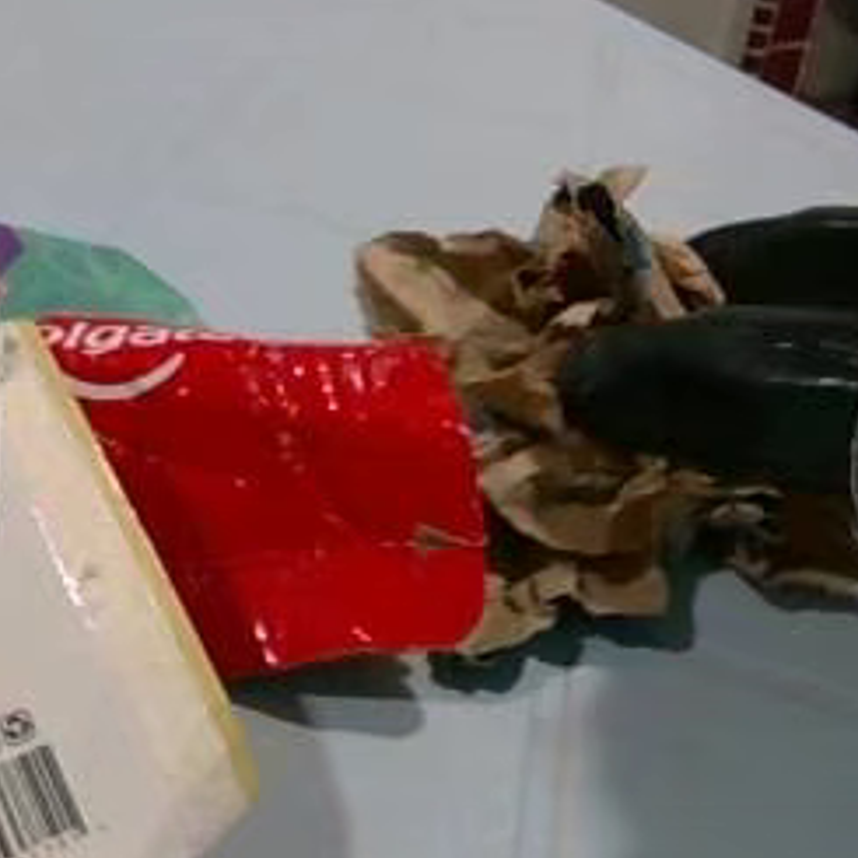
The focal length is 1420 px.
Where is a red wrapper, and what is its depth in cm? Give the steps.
Position in the image: (295, 478)
Edge pixels: (250, 340), (298, 663)
Apparent size = sqrt((298 - 250)**2 + (663 - 340)**2) = 327 px
True size ~ 5.1 cm
Distance = focal length * true size / apparent size = 1420 * 5.1 / 327 = 22.1 cm
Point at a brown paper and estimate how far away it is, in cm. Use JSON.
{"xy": [583, 516], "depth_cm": 23.3}
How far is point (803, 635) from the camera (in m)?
0.237
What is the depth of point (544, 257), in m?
0.266
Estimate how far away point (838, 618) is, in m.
0.242
